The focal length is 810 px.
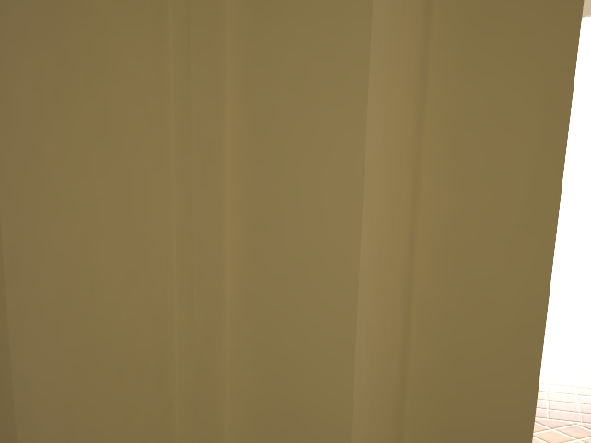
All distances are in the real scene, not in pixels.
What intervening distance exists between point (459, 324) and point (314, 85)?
1.24 m

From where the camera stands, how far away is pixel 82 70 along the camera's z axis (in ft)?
4.37

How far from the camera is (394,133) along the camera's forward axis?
2.10 m

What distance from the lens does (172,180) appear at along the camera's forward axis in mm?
1654

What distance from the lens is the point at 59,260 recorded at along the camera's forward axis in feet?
4.16

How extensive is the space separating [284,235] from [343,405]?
41 cm

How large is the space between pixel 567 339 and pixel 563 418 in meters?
3.51

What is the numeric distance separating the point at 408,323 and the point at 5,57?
1761mm

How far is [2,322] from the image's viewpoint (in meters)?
1.15

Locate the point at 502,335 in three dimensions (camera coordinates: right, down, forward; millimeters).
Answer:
(701, 377, 2682)

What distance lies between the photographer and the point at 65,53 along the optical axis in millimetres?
1287

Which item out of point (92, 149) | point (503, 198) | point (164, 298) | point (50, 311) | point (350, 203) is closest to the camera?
point (50, 311)

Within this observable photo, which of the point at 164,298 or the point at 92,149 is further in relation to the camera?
the point at 164,298

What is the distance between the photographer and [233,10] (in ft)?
5.96

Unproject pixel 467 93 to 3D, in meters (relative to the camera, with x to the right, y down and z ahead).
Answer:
(0.55, -0.40, 2.66)

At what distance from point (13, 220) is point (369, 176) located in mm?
866

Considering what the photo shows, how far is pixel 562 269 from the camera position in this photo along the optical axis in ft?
56.5

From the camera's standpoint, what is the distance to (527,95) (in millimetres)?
2613

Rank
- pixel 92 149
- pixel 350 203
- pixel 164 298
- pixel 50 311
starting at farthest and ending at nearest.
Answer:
1. pixel 350 203
2. pixel 164 298
3. pixel 92 149
4. pixel 50 311

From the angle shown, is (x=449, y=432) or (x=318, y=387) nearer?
(x=318, y=387)

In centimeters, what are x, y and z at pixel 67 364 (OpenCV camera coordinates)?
(-36, 23, 129)

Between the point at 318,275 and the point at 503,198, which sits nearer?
the point at 318,275

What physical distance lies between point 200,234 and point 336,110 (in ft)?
1.28
